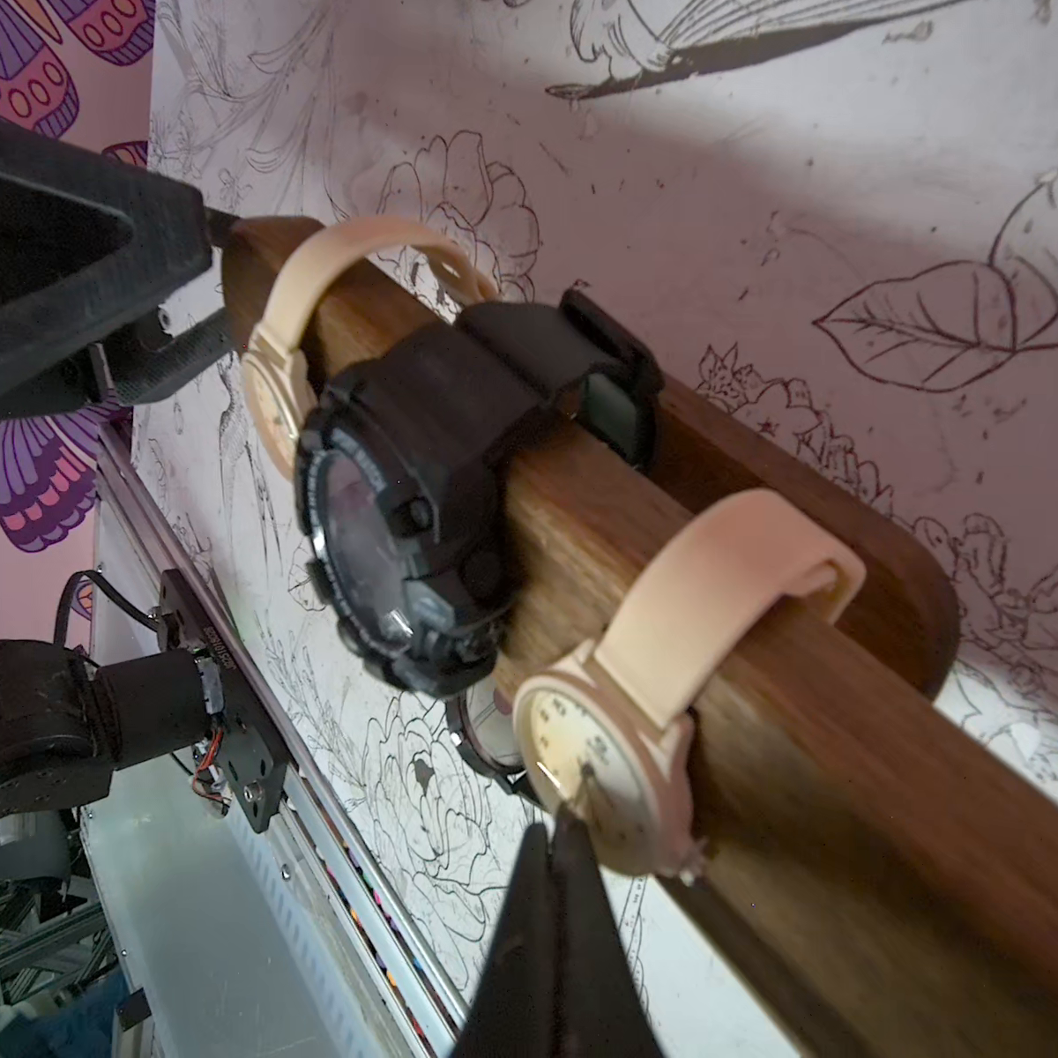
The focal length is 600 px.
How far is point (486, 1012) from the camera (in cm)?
6.1
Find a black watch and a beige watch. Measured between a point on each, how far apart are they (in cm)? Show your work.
Black watch: pixel (417, 428), depth ≈ 9.5 cm
Beige watch: pixel (605, 725), depth ≈ 8.0 cm
Gap across the image ≈ 4.9 cm
Depth gap = 9.5 - 8.0 = 1.5 cm
Total distance = sqrt(gap across the image^2 + depth gap^2) = sqrt(4.9^2 + 1.5^2) = 5.1 cm
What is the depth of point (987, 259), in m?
0.12
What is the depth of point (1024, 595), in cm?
12.5
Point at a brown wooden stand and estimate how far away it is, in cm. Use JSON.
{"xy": [916, 909], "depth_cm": 6.5}
